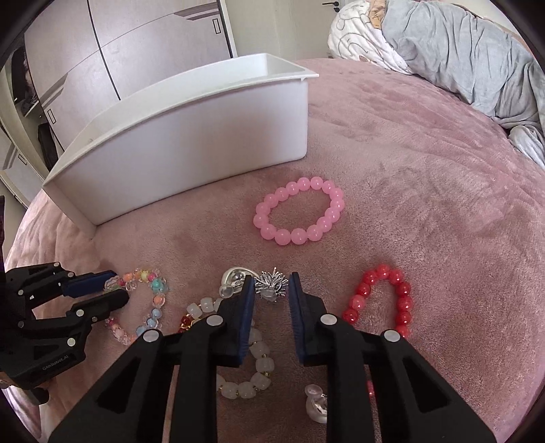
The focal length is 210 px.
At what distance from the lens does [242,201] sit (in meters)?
0.185

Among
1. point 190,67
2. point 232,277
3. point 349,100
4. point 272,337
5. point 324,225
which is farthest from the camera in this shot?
point 190,67

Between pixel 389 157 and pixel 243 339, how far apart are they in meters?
0.229

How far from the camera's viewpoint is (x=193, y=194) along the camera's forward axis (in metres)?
0.202

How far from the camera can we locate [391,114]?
286 mm

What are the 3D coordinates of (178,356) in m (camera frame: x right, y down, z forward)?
(-0.035, 0.048, 0.060)

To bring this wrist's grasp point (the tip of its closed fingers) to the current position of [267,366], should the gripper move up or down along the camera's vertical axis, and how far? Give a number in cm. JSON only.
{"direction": "down", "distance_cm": 4.2}

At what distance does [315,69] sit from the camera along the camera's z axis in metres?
0.445

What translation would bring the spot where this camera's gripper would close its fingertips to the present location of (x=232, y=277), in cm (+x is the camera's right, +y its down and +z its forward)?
(-2.8, -0.2, 0.5)

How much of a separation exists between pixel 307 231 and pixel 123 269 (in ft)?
0.536

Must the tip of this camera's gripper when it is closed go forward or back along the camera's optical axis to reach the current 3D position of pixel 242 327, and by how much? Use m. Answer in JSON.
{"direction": "back", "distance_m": 0.053}

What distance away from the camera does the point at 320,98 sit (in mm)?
323

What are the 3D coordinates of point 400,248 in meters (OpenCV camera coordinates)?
(0.090, 0.016, 0.129)

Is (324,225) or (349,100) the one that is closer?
(324,225)

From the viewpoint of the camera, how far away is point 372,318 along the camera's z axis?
0.346 ft

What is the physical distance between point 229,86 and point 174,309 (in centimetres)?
16.6

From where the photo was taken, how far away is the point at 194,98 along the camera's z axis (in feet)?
0.414

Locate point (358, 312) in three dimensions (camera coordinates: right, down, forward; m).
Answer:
(0.051, 0.051, 0.109)

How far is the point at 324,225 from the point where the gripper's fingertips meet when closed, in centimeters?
5.9

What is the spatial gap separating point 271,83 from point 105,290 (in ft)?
0.744

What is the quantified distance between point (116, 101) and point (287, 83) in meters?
1.677

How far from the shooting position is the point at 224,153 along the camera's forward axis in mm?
185

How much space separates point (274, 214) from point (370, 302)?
10.0cm

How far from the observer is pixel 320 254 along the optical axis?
0.141 metres

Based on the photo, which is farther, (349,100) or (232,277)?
(349,100)

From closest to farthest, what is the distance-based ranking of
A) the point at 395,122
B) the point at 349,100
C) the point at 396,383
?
the point at 396,383 < the point at 395,122 < the point at 349,100

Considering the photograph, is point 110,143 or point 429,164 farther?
point 429,164
